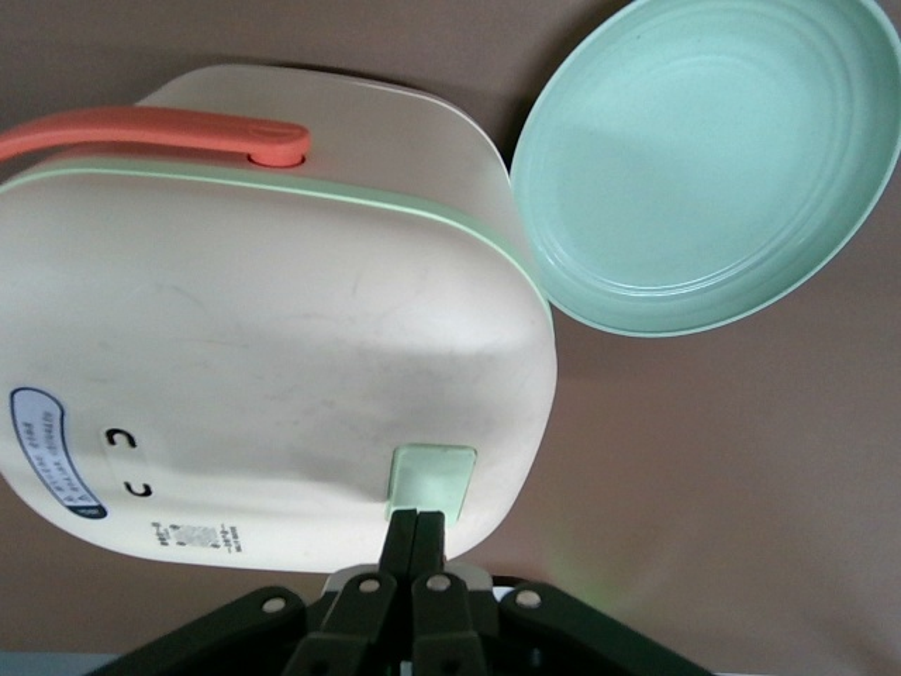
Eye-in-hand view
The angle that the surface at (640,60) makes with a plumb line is 78 deg.
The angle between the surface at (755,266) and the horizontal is 28 deg.
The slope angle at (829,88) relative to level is 15 deg.
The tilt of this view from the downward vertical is 39 deg.
